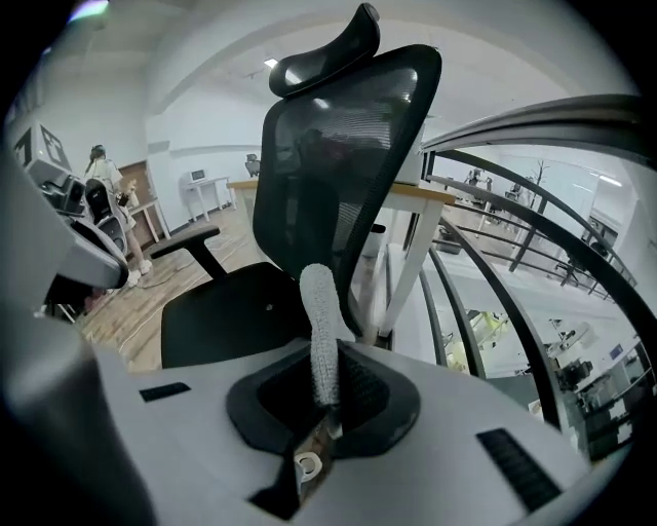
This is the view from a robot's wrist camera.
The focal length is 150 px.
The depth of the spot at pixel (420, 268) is 20.4 inches.
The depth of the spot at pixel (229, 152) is 107.4 inches.
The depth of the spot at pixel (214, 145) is 90.3 inches.
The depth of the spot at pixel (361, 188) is 8.4 inches.
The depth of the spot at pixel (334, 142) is 8.9 inches.
